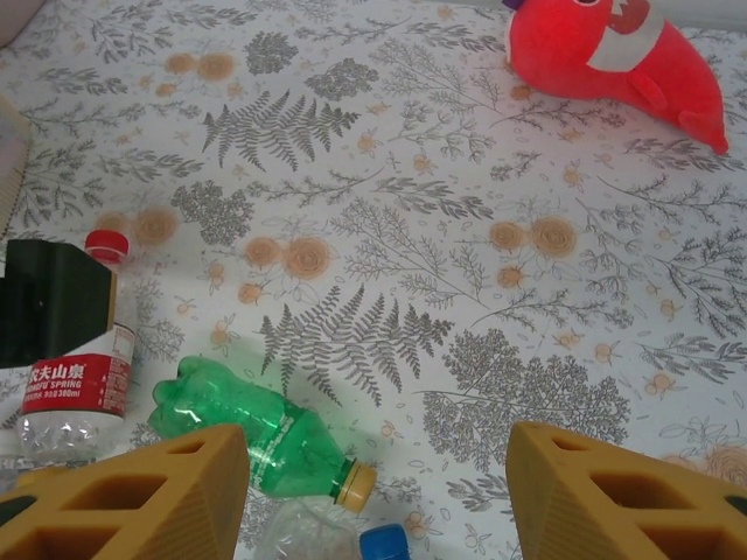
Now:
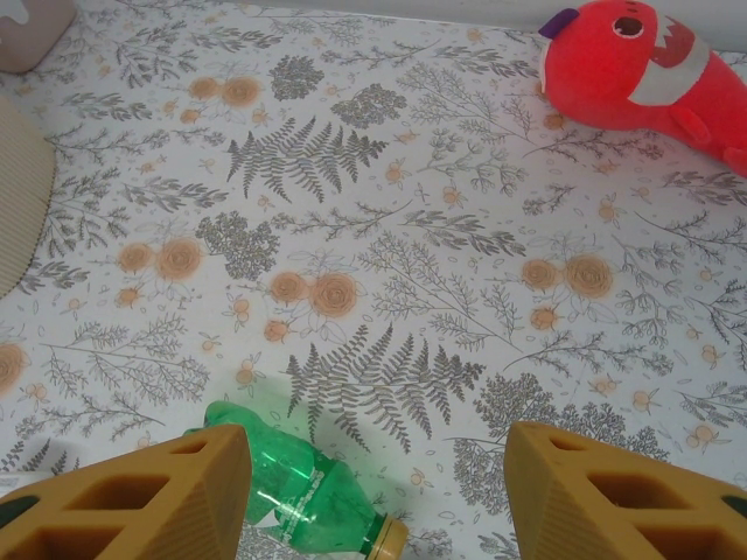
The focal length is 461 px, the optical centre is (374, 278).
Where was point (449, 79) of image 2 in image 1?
[420, 54]
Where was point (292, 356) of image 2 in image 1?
[266, 317]
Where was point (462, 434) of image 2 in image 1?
[432, 387]
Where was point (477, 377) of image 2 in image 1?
[446, 333]
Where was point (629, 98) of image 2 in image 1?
[588, 63]
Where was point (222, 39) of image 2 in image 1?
[197, 16]
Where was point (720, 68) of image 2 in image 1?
[674, 36]
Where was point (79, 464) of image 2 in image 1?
[55, 425]
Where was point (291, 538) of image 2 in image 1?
[261, 481]
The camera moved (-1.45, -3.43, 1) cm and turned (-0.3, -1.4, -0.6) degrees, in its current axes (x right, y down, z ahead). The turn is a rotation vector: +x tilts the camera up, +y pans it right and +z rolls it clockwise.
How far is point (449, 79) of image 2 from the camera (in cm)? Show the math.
Same point in image 1: (420, 54)
Lens distortion: small
Without the rotation = (420, 54) rotated by (0.3, 1.4, 0.6) degrees = (434, 51)
Shift in y = 51 - 79 = -28 px
Pixels from centre = 51 - 278 = -227 px
Depth = (focal length · move down - pixels from centre · move ahead) / shift = (461 · (-3.43) - (-227) · 1) / (-28) = (-1581.23 - (-227)) / (-28) = -1354.23 / (-28) = 48.4 cm
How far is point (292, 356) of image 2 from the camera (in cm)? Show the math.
Same point in image 1: (266, 317)
Lens distortion: small
Without the rotation = (266, 317) rotated by (0.3, 1.4, 0.6) degrees = (277, 313)
Shift in y = 313 - 356 = -43 px
Pixels from centre = 313 - 278 = 35 px
Depth = (focal length · move down - pixels from centre · move ahead) / shift = (461 · (-3.43) - 35 · 1) / (-43) = (-1581.23 - 35) / (-43) = -1616.23 / (-43) = 37.6 cm
